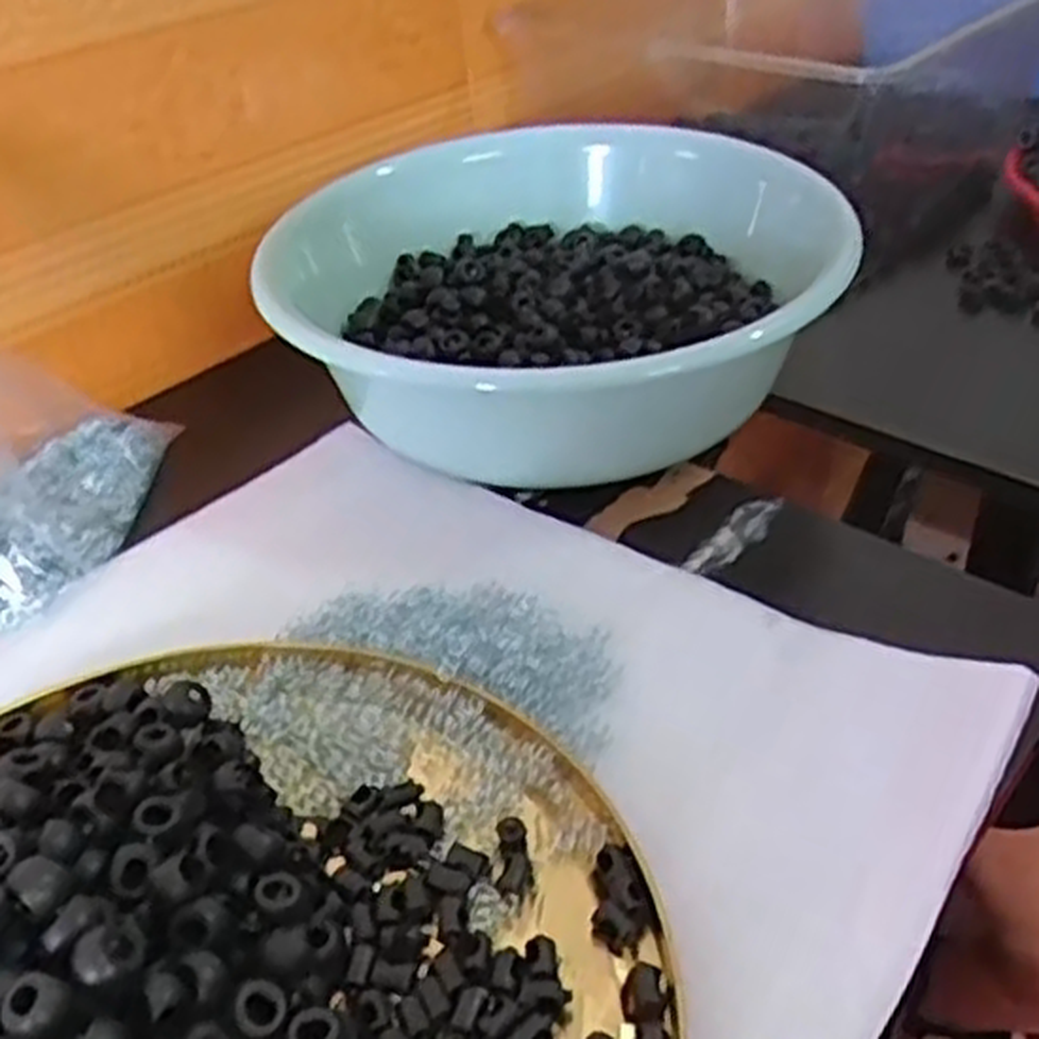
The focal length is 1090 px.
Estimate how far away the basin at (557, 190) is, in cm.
57.0
